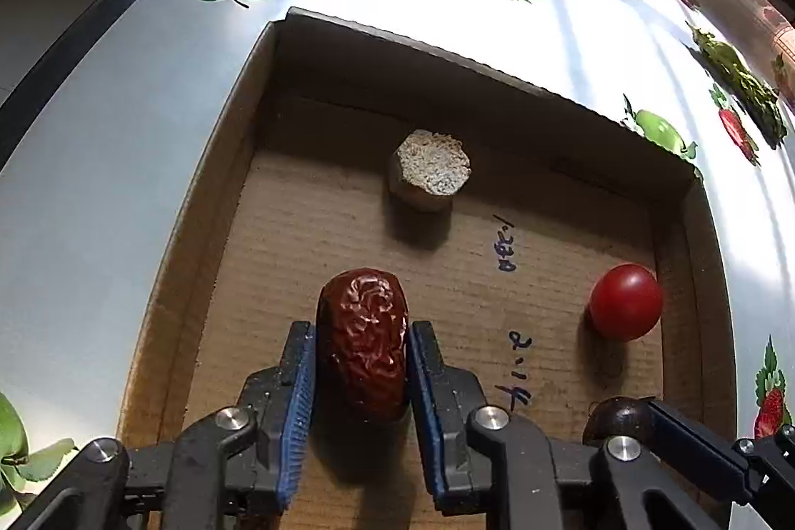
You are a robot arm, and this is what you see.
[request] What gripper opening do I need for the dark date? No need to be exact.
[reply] Probably around 2 cm.
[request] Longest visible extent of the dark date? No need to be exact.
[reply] close to 4 cm
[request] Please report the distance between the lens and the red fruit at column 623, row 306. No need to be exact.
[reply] Its depth is about 13 cm.
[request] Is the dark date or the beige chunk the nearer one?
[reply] Looks like the dark date.
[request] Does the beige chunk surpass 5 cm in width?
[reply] nope
